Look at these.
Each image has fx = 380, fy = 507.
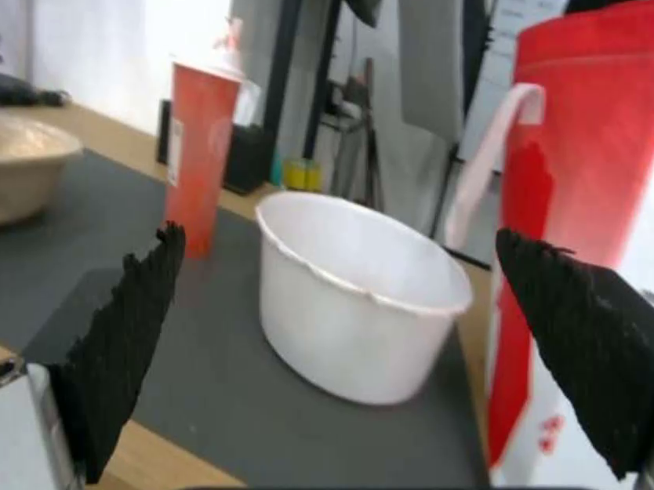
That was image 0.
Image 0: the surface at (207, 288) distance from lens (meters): 0.436
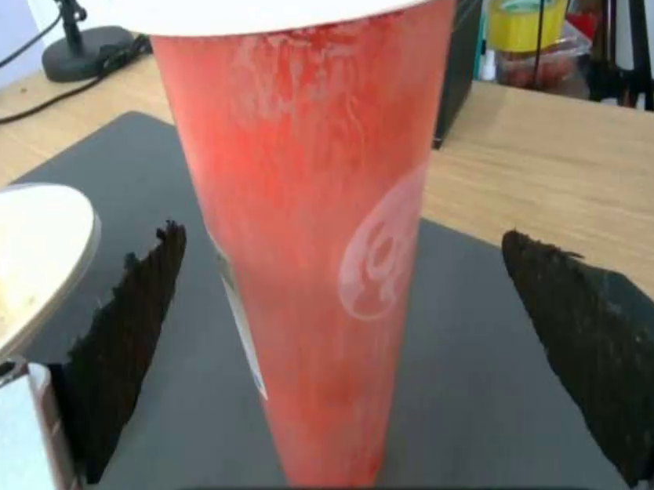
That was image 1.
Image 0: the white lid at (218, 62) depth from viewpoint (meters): 0.414
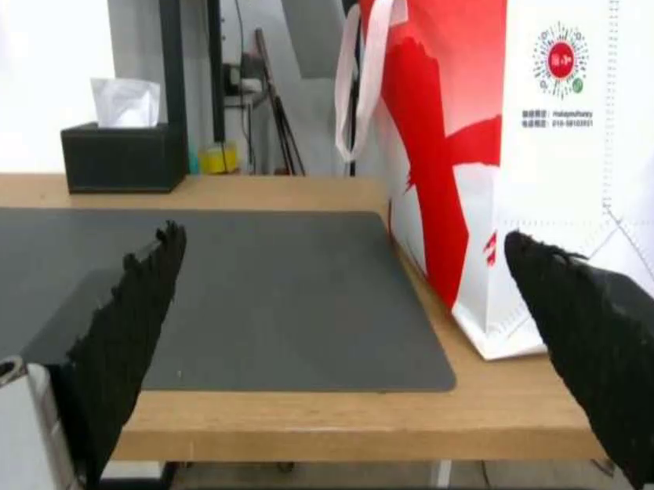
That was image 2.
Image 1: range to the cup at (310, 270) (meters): 0.097
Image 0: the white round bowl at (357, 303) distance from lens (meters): 0.312
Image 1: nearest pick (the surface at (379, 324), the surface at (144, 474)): surface at (379, 324)
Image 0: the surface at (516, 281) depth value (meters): 0.120
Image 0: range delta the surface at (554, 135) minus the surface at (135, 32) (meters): -0.607
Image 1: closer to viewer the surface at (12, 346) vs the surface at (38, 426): surface at (38, 426)
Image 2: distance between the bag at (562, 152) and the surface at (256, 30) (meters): 2.840
